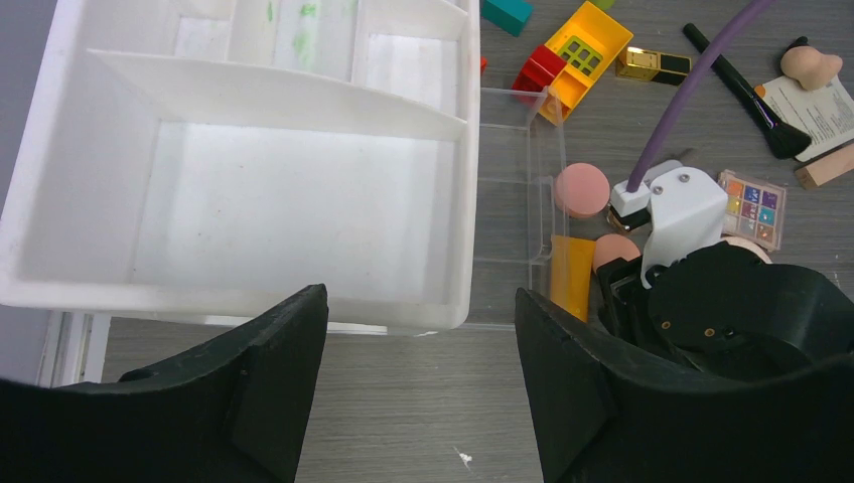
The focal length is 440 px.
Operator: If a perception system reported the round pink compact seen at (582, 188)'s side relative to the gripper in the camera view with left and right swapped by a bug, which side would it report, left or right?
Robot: left
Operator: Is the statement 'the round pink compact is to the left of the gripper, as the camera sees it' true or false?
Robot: false
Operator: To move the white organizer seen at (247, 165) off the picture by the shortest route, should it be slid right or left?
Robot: left
